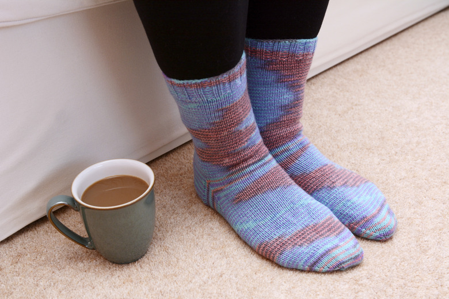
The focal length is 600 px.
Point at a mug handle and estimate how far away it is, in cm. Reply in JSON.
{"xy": [62, 226], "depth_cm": 64.5}
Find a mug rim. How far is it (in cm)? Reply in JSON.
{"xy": [115, 206], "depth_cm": 61.5}
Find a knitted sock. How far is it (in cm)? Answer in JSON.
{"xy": [255, 179], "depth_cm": 69.6}
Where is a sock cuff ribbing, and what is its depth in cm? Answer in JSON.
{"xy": [210, 85], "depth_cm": 60.7}
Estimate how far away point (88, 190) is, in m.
0.654
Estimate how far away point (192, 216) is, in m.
0.742
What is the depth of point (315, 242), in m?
0.653
